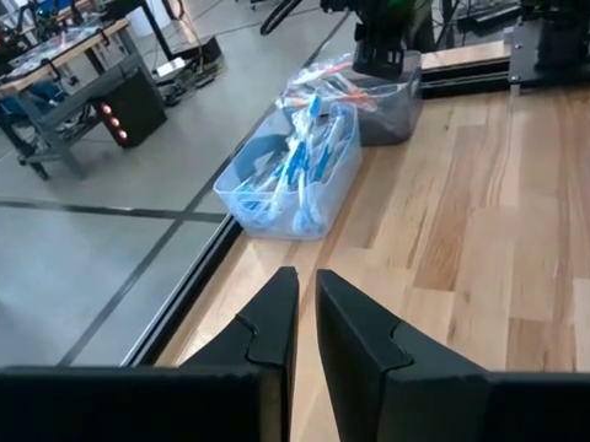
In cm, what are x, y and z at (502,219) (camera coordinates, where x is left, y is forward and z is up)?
(-21.1, 41.9, 0.2)

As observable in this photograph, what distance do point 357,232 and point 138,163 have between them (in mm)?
2973

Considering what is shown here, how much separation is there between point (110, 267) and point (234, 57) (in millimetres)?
3170

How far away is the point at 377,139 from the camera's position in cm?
58.8

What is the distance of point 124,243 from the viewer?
2.263 meters

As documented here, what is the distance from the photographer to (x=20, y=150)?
10.803ft

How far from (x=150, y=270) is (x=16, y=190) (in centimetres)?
241.0

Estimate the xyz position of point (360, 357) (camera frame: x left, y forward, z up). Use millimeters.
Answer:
(-11, 69, -23)

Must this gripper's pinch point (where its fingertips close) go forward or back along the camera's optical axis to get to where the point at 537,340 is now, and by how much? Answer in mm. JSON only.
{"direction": "forward", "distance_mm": 207}

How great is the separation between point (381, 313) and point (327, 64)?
652 millimetres

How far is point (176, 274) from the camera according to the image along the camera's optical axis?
1.892m

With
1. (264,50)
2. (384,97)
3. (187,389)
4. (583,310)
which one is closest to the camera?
(187,389)

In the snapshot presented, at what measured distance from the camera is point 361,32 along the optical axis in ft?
1.559

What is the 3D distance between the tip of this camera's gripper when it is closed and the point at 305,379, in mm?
268

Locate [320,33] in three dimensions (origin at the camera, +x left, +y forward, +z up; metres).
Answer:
(-0.252, 4.099, 1.920)

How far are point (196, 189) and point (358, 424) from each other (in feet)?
8.205

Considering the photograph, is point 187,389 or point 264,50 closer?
point 187,389

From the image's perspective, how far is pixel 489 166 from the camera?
485mm

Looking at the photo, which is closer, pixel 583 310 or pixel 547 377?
pixel 547 377

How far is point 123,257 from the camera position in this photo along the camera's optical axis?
7.075ft

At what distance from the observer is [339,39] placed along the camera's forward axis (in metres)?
3.698

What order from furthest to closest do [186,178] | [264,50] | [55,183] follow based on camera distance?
[264,50] > [55,183] > [186,178]

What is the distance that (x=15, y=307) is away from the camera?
2.120 metres

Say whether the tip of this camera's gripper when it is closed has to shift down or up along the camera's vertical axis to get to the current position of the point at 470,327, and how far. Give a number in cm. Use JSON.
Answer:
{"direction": "down", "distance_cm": 7.0}

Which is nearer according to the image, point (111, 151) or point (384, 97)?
point (384, 97)

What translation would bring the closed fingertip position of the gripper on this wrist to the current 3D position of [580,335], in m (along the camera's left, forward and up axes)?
(-0.212, 0.200, -0.067)

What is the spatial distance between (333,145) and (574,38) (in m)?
0.338
